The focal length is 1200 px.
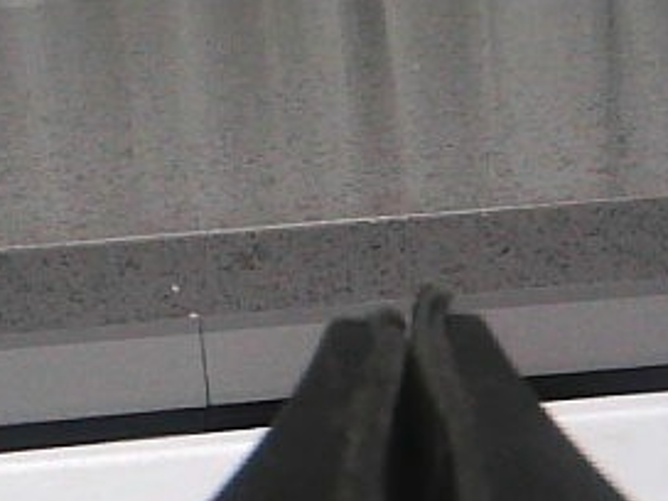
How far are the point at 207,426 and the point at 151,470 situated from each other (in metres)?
0.041

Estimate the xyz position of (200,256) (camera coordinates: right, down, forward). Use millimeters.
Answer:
(-57, 2, 526)

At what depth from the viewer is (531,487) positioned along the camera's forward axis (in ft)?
0.283

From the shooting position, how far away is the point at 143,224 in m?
0.538

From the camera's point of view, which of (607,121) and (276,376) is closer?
(276,376)

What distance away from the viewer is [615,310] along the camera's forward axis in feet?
1.761

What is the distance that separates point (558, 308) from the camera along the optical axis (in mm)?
537

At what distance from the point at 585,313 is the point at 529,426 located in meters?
0.451

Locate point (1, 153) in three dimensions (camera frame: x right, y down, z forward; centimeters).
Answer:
(-18.0, -5.3, 66.4)

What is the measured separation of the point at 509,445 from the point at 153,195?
495 mm

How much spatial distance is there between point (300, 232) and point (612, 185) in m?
0.140

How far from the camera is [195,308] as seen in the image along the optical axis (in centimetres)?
53.7

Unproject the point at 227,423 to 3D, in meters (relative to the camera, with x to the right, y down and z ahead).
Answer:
(-0.048, 0.078, 0.569)

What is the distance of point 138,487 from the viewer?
20.72 inches

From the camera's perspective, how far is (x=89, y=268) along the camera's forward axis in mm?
529

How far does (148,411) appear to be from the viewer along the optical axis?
21.90 inches

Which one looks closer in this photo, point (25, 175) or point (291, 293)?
point (291, 293)

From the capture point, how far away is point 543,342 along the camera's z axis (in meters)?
0.545

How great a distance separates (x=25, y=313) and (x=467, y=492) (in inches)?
18.57

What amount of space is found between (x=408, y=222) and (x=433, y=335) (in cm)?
40.3
